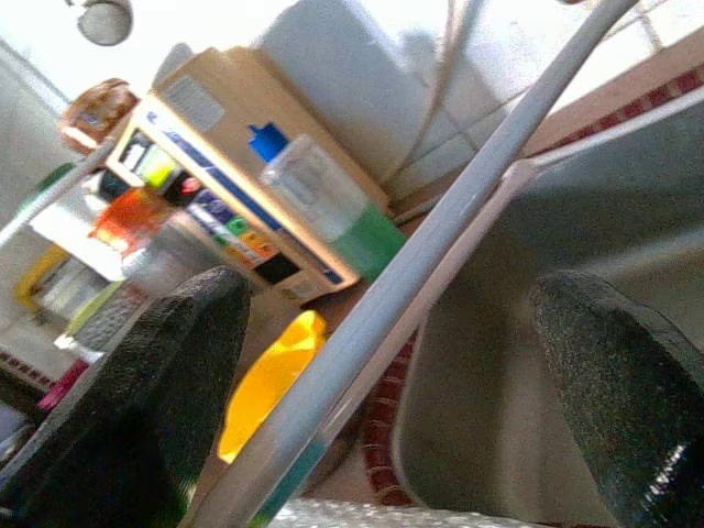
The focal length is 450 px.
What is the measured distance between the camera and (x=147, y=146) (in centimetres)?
43.1

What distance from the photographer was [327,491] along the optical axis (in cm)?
30.6

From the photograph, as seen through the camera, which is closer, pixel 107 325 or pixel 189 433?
pixel 189 433

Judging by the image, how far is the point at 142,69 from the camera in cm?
59.4

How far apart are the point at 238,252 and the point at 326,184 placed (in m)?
0.156

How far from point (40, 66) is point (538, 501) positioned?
0.837 metres

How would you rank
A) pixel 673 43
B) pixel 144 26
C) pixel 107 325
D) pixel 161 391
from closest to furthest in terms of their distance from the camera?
pixel 161 391 → pixel 673 43 → pixel 107 325 → pixel 144 26

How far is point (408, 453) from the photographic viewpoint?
31.7cm

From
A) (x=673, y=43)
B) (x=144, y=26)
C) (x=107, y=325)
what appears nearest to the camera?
(x=673, y=43)

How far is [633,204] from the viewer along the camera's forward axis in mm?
395

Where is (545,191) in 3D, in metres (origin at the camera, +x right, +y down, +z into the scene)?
(0.183, -0.064, 0.417)

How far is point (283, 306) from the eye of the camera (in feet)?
1.667

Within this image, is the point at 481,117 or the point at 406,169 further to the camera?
the point at 406,169

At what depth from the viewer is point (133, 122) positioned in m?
0.418

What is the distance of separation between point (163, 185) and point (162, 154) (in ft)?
0.139

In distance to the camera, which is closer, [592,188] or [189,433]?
[189,433]

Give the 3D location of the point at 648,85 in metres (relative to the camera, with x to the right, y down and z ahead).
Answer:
(0.246, -0.144, 0.365)

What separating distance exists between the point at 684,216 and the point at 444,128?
0.244 m

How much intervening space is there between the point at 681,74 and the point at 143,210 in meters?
0.483

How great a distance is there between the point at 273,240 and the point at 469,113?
251 mm

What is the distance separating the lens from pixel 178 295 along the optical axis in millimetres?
82

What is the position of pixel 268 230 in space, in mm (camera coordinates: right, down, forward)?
(-82, -29, 449)

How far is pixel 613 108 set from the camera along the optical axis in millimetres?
380
